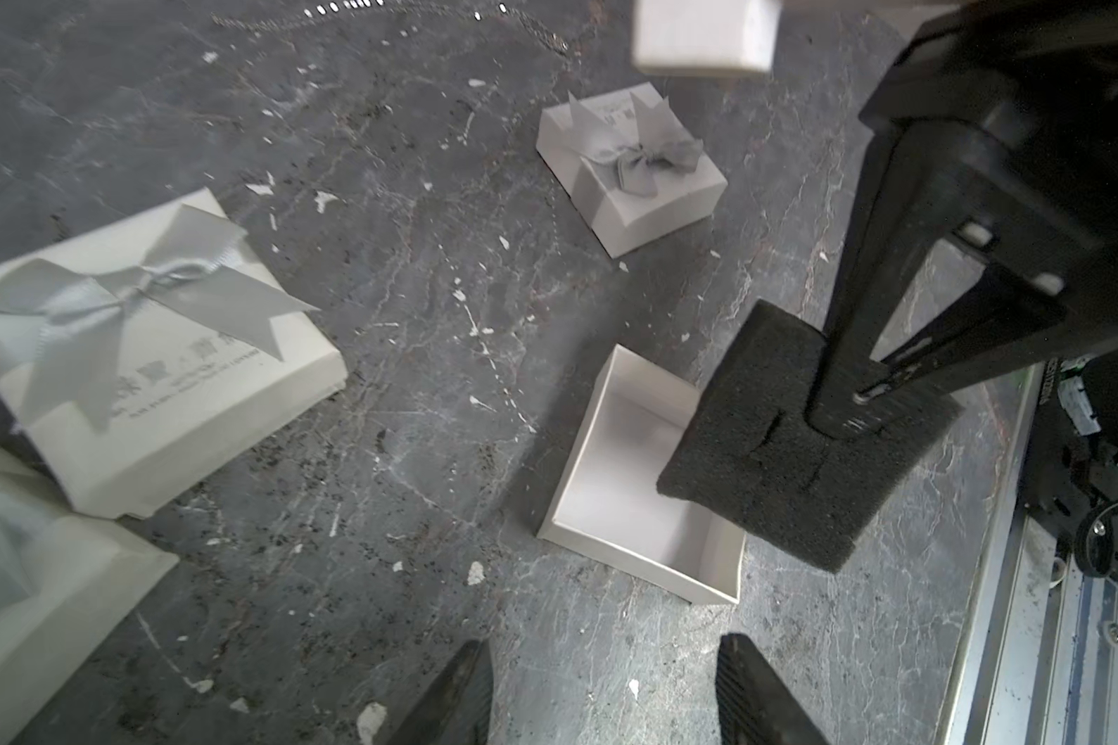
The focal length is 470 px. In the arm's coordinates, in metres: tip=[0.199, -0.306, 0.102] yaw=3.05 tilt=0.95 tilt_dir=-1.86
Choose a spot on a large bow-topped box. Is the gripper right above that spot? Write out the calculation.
Large bow-topped box: pixel (150, 351)
Where the gripper would land: (540, 659)
Offset right in the picture ≈ -0.127 m
Offset up in the picture ≈ 0.078 m
Picture right, in the arm's axes = (cos(yaw), sin(yaw)) = (cos(3.05), sin(3.05)) = (-0.996, 0.091)
Picture up, in the arm's axes = (-sin(yaw), cos(yaw)) = (-0.091, -0.996)
Move = offset right · picture right + offset up · picture up = -0.127 · (-0.996, 0.091) + 0.078 · (-0.091, -0.996) = (0.119, -0.089) m
Goal = tip + move = (0.199, -0.306) + (0.119, -0.089) = (0.318, -0.395) m
Distance to move = √(0.119² + (-0.089)²) = 0.149 m
Lined up (within 0.02 m)? 0.149 ≥ 0.02, so no
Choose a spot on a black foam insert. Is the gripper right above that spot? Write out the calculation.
Black foam insert: pixel (771, 474)
Where the gripper would land: (540, 659)
Offset right in the picture ≈ 0.061 m
Offset up in the picture ≈ 0.050 m
Picture right, in the arm's axes = (cos(yaw), sin(yaw)) = (cos(3.05), sin(3.05)) = (-0.996, 0.091)
Picture up, in the arm's axes = (-sin(yaw), cos(yaw)) = (-0.091, -0.996)
Move = offset right · picture right + offset up · picture up = 0.061 · (-0.996, 0.091) + 0.050 · (-0.091, -0.996) = (-0.065, -0.044) m
Goal = tip + move = (0.199, -0.306) + (-0.065, -0.044) = (0.134, -0.350) m
Distance to move = √((-0.065)² + (-0.044)²) = 0.078 m
Lined up (within 0.02 m)? 0.078 ≥ 0.02, so no
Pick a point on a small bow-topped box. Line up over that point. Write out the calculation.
Small bow-topped box: pixel (632, 168)
Where the gripper would land: (540, 659)
Offset right in the picture ≈ 0.028 m
Offset up in the picture ≈ 0.205 m
Picture right, in the arm's axes = (cos(yaw), sin(yaw)) = (cos(3.05), sin(3.05)) = (-0.996, 0.091)
Picture up, in the arm's axes = (-sin(yaw), cos(yaw)) = (-0.091, -0.996)
Move = offset right · picture right + offset up · picture up = 0.028 · (-0.996, 0.091) + 0.205 · (-0.091, -0.996) = (-0.047, -0.202) m
Goal = tip + move = (0.199, -0.306) + (-0.047, -0.202) = (0.152, -0.508) m
Distance to move = √((-0.047)² + (-0.202)²) = 0.207 m
Lined up before the move (within 0.02 m)? 0.207 ≥ 0.02, so no
